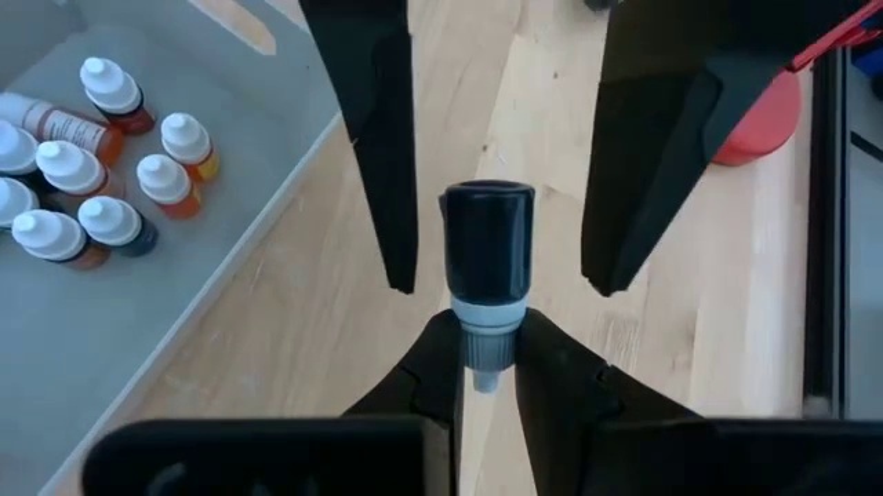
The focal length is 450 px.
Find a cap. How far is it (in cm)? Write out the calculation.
Position in the image: (75, 172)
Endpoints: (59, 187), (79, 148)
Span in the image = sqrt((79 - 59)**2 + (187 - 148)**2) = 44 px
True span ~ 1.6 cm
Distance from the camera = focal length * true span / span in the image = 450 * 1.6 / 44 = 16.4 cm
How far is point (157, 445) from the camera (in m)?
0.03
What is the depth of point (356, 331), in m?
0.22
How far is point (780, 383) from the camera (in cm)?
32.4
